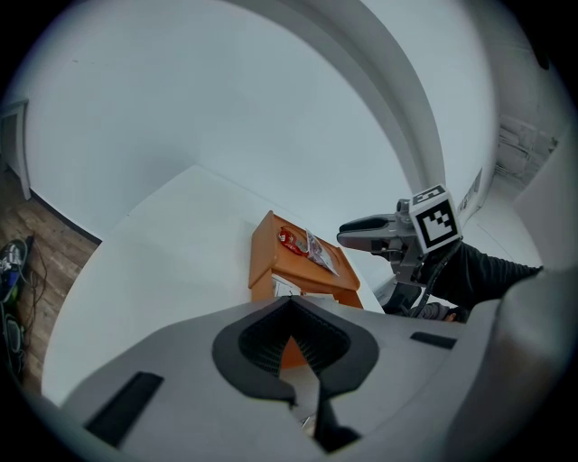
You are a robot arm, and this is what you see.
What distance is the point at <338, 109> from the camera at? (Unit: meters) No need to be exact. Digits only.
0.39

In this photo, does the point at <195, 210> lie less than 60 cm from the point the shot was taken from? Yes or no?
yes

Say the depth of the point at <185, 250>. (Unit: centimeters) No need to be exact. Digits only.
18

